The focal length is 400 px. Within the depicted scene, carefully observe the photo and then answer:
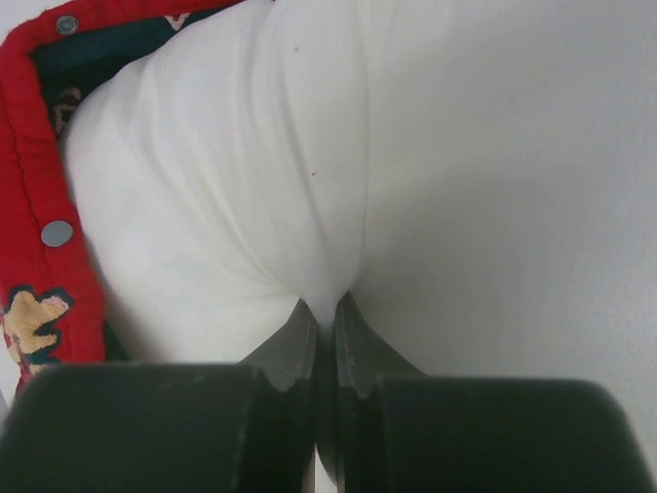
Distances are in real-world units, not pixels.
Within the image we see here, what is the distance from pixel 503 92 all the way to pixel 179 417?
0.153 meters

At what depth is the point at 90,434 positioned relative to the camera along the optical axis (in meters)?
0.031

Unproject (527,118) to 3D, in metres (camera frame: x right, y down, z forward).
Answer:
(0.072, -0.048, 0.144)

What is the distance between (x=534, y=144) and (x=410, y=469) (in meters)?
0.145

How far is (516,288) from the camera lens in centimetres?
15.1

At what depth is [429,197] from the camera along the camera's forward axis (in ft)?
0.502

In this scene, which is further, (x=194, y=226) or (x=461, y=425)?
(x=194, y=226)

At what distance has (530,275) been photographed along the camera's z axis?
149 millimetres

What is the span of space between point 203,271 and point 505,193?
0.121 metres

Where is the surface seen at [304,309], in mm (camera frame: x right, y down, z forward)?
(-8, 17, 120)

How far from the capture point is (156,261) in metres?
0.163

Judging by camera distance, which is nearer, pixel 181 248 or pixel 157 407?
pixel 157 407

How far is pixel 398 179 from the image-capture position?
154 mm

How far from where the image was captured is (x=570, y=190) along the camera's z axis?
143 mm

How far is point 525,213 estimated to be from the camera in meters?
0.147

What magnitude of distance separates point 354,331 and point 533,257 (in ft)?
0.280

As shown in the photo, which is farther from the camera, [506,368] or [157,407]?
[506,368]

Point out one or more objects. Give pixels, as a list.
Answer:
- pillow (257, 154)
